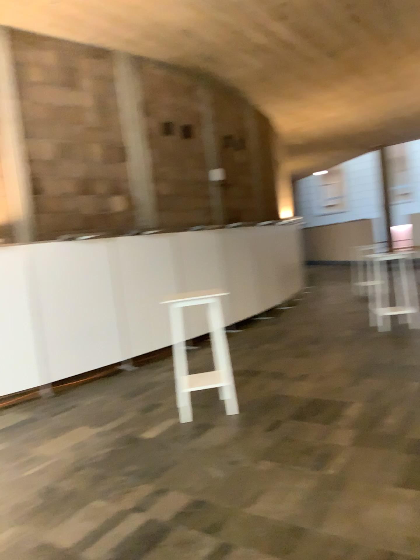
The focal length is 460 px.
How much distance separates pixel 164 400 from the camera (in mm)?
4980

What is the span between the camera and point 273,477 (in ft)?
10.3

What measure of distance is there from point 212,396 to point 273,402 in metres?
0.73

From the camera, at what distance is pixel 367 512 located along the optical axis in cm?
263

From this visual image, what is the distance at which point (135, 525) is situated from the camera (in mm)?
2779

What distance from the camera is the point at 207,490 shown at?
3.06 m

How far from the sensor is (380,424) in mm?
3756

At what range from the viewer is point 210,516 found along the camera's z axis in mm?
2766

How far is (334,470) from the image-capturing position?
123 inches

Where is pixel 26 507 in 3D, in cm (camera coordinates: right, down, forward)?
(-124, 159, 313)

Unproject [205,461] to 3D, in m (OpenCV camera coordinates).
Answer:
(-0.03, 1.41, 3.46)

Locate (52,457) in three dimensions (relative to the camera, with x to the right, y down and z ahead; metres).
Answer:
(-1.31, 1.54, 3.88)

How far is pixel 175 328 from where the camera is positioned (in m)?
4.23

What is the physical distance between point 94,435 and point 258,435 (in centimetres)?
152
